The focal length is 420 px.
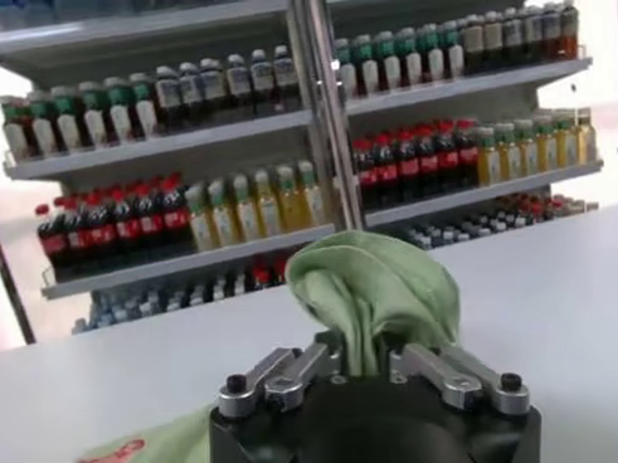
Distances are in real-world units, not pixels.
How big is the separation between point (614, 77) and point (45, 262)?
106.83 inches

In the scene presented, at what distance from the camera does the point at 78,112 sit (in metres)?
1.235

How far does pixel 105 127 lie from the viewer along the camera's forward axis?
124.4 cm

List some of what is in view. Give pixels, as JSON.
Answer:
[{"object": "green shirt", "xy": [373, 290]}]

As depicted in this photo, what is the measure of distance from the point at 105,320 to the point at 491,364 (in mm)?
1284

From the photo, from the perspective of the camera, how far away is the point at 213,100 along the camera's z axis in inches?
49.82

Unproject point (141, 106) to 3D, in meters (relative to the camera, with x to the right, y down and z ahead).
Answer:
(-0.480, -0.360, 1.231)

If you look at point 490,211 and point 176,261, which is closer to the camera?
point 176,261

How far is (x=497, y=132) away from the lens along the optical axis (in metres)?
1.377

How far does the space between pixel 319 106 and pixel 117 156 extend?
602 mm

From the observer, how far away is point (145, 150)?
1.243 metres

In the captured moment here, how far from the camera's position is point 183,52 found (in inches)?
57.28

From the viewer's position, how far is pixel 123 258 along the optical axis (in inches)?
50.61

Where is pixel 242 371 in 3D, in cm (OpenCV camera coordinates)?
(-6.3, 13.5, 40.0)

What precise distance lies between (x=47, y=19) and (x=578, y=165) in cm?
171.9

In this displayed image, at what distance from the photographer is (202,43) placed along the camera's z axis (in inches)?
56.26

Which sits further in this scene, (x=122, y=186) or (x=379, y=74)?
(x=122, y=186)
